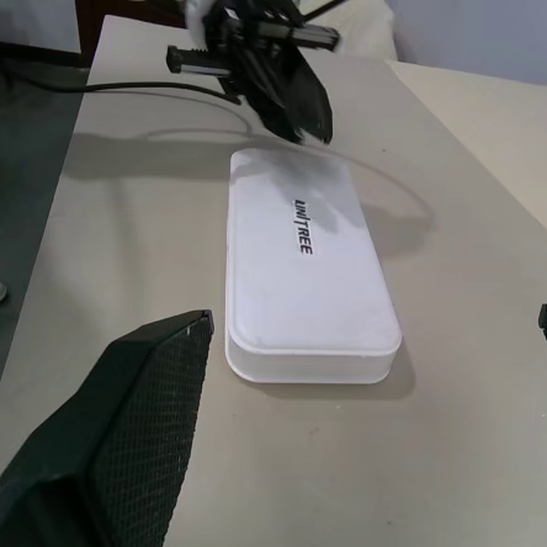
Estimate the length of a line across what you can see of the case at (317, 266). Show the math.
Physical size: about 9.0 cm
Endpoints: (227, 266), (380, 266)
Size in the image = 380 - 227 = 153 px
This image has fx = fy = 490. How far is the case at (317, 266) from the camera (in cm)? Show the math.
Distance = focal length * physical size / size in the image = 490 * 9.0 / 153 = 28.8 cm
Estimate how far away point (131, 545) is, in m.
0.064
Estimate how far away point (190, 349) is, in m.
0.089
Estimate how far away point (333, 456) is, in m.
0.216
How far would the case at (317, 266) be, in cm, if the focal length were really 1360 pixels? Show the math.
Distance = focal length * physical size / size in the image = 1360 * 9.0 / 153 = 80.0 cm
